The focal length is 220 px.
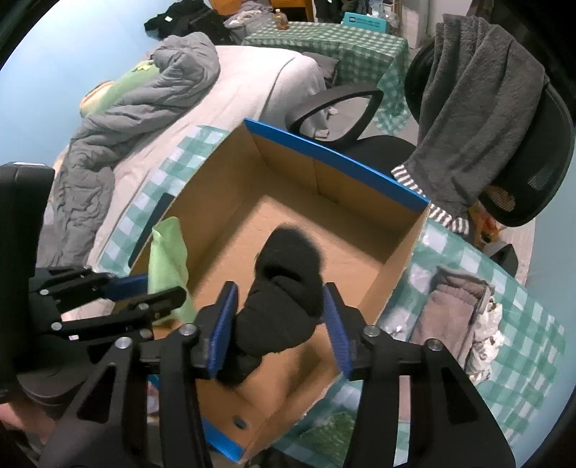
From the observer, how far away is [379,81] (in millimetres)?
991

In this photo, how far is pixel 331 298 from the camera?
0.092 meters

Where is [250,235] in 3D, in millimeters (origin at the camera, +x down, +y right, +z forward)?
(2, -40, 312)

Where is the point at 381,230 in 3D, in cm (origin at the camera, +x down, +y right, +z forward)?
(-0.4, 13.2, 26.5)

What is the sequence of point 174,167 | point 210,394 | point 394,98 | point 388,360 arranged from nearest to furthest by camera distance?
point 388,360, point 210,394, point 174,167, point 394,98

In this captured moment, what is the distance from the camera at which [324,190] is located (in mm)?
282

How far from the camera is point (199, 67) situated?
74.1 centimetres

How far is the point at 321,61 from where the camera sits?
41.23 inches

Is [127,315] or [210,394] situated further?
[210,394]

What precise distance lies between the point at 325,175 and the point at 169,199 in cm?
27.9

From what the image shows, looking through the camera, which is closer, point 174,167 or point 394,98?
point 174,167

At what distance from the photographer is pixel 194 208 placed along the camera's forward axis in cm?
25.6

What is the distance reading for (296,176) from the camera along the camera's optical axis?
0.975 ft

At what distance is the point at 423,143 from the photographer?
0.458 meters

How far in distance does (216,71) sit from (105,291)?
115.0cm

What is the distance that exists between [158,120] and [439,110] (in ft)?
3.421

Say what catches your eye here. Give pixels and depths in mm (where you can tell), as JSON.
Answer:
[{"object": "office chair", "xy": [540, 172]}, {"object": "grey towel", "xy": [479, 104]}, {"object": "folded grey garment", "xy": [450, 310], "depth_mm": 175}]

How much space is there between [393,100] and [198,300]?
1434mm
